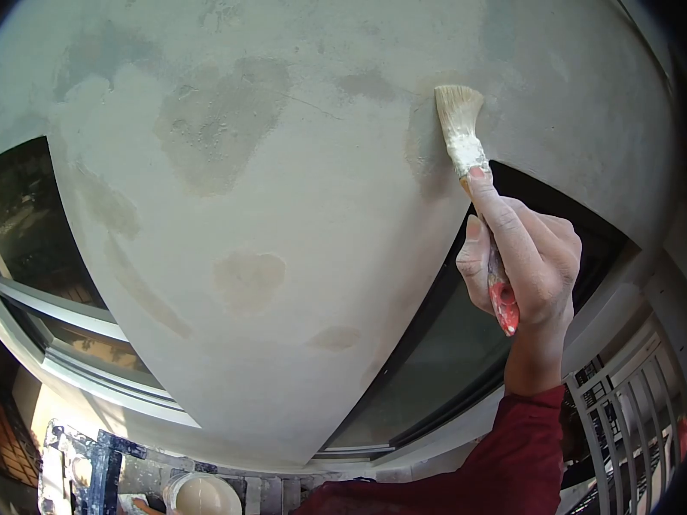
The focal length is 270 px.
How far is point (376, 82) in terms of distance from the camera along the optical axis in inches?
6.27

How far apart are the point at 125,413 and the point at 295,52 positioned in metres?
1.425

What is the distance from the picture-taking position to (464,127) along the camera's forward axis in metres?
0.170

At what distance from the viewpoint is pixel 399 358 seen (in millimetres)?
529

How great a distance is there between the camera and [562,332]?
0.559 feet

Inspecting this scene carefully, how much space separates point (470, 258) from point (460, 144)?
3.38 inches

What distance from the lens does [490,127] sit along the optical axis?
180 mm

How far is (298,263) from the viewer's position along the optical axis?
0.841 ft

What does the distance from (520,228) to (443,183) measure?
0.100 meters

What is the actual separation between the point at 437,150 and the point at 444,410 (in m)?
1.187

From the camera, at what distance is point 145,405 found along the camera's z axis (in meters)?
0.661

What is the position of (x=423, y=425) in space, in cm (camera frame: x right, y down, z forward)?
(42.2, 85.2, 111.1)

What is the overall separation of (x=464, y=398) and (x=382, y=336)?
0.860 meters

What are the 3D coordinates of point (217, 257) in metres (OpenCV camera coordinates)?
(-0.125, 0.000, 0.242)

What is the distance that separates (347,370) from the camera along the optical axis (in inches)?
15.98

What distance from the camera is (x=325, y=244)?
0.246m

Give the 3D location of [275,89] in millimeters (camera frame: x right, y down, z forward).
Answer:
(-46, -121, 157)

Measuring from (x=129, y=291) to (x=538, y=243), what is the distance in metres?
0.423
